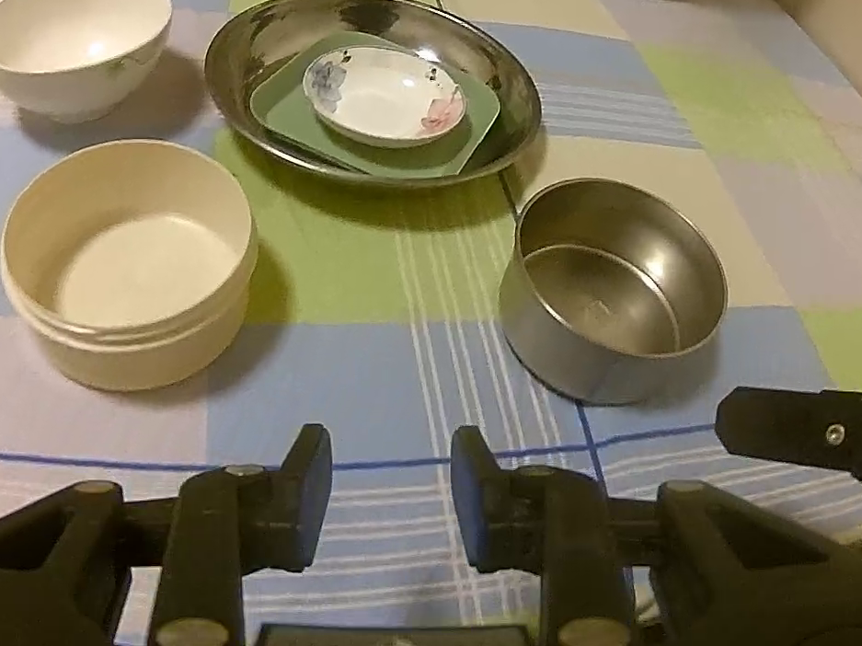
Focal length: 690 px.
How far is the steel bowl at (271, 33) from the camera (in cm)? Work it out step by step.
True size ≈ 21.3 cm
Opposite edges: (204, 67), (540, 112)
Apparent size = sqrt((540 - 204)^2 + (112 - 67)^2) = 339 px
Distance from the camera = focal length * true size / apparent size = 690 * 21.3 / 339 = 43.4 cm
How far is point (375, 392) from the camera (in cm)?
31.3
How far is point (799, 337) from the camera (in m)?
0.371
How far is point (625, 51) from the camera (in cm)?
55.3
